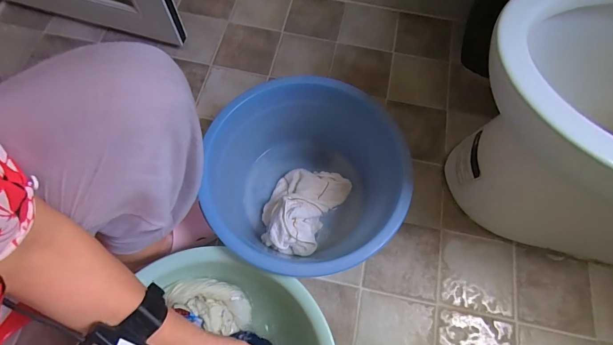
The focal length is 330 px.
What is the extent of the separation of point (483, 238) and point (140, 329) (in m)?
0.652

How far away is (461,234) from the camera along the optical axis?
700 mm

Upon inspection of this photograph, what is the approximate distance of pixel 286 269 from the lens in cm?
50.3

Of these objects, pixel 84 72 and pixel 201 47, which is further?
pixel 201 47

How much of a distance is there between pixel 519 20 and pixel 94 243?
0.555m

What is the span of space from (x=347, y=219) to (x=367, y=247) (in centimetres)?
17.1

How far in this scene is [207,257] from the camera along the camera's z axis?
1.789ft

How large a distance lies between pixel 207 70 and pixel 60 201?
0.616 m

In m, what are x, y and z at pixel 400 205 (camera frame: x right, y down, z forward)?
(0.158, 0.055, 0.552)

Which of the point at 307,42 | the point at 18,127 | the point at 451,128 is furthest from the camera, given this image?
the point at 307,42

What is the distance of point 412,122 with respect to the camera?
0.791 meters

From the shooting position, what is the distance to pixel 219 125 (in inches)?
24.59

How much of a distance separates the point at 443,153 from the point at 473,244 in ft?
0.701

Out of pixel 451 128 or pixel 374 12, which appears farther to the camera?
pixel 374 12

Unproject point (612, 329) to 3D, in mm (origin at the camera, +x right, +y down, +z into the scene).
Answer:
(584, 300, 629)

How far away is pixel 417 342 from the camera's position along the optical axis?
62.2 cm

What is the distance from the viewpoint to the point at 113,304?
0.343 metres

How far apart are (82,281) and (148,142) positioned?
156mm

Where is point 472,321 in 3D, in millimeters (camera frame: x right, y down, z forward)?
(321, 289, 639)

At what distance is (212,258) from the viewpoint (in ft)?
1.790

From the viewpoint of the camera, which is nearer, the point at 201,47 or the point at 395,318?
the point at 395,318

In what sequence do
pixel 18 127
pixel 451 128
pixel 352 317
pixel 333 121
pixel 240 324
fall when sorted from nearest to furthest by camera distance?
pixel 18 127 → pixel 240 324 → pixel 352 317 → pixel 333 121 → pixel 451 128

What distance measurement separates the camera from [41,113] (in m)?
0.281
